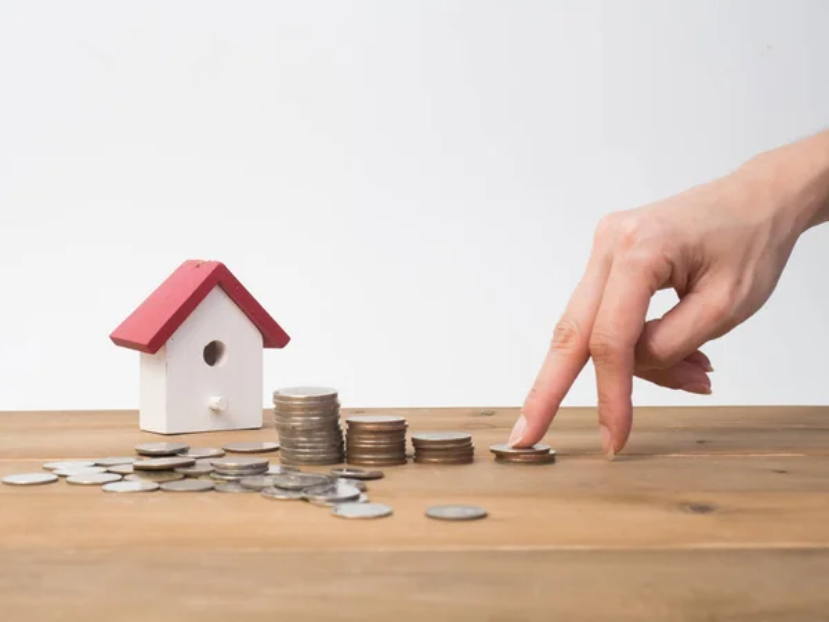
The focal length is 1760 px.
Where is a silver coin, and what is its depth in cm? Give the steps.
Location: (299, 481)
Edges: (272, 483), (330, 480)
Size in pixels = √((330 − 272)² + (483 − 480)²) = 58 px
True size ≈ 2.0 cm
Distance from the camera = focal length × true size ÷ size in pixels = 1760 × 2.0 ÷ 58 = 60.7 cm
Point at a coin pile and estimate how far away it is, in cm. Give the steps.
Location: (308, 426)
Edges: (294, 387), (322, 463)
Size in pixels = √((322 − 294)² + (463 − 387)²) = 81 px
True size ≈ 3.1 cm
Distance from the camera = focal length × true size ÷ size in pixels = 1760 × 3.1 ÷ 81 = 67.4 cm
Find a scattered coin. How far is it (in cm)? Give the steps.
Location: (162, 463)
Edges: (133, 466), (195, 460)
Size in pixels = √((195 − 133)² + (466 − 460)²) = 62 px
True size ≈ 2.3 cm
Distance from the camera = focal length × true size ÷ size in pixels = 1760 × 2.3 ÷ 62 = 65.3 cm
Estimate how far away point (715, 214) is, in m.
0.667
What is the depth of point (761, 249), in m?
0.678
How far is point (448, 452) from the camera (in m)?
0.662
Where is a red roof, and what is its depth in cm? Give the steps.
Location: (185, 303)
Edges: (109, 336), (254, 299)
Size in pixels = √((254 − 109)² + (336 − 299)²) = 150 px
True size ≈ 6.7 cm
Distance from the camera = focal length × true size ÷ size in pixels = 1760 × 6.7 ÷ 150 = 78.6 cm
